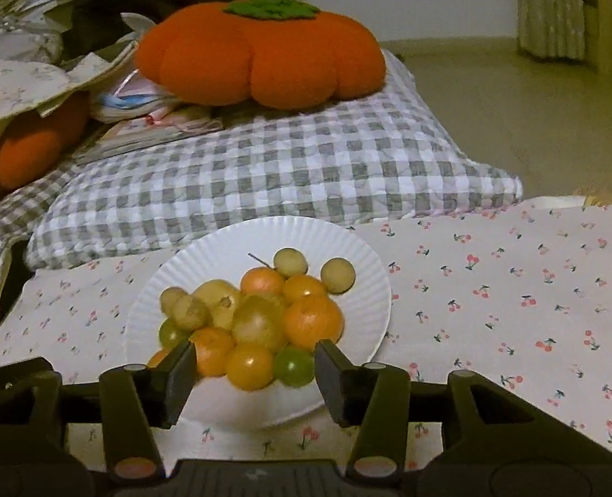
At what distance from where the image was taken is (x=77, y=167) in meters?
0.616

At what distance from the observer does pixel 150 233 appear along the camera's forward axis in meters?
0.438

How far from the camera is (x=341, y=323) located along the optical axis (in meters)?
0.271

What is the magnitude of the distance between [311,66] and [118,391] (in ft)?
1.512

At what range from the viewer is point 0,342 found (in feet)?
1.223

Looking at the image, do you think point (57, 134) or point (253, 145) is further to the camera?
point (57, 134)

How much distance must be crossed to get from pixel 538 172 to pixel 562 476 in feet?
4.162

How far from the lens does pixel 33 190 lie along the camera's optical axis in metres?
0.539

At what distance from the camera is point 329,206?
415 mm

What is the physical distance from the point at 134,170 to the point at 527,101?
1.588 meters

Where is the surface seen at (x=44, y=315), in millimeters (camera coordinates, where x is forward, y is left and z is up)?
(394, 300, -78)

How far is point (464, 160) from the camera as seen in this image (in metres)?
0.414

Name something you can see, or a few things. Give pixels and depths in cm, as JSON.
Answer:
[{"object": "cherry-print cloth", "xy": [531, 299], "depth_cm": 30.8}, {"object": "white paper plate", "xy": [329, 239], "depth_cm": 35.0}, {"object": "orange pumpkin-shaped cushion", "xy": [264, 54], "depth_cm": 45.2}, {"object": "grey checked pillow", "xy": [286, 174], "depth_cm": 42.1}]

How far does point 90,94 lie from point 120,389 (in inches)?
27.19

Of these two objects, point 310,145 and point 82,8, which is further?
point 82,8

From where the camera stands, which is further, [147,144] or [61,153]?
[61,153]

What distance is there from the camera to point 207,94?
46.8cm

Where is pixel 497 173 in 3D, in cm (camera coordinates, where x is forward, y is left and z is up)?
(40.8, -21.3, 8.2)
